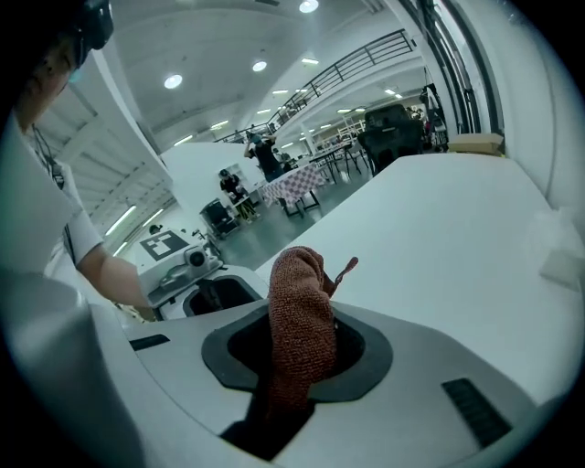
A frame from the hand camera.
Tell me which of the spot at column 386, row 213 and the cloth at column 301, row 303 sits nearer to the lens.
cloth at column 301, row 303
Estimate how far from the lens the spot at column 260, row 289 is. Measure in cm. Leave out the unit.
14.1
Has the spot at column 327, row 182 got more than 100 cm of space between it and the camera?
yes
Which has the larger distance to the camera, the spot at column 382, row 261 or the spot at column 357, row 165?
spot at column 357, row 165
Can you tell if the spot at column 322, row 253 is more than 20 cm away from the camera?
yes
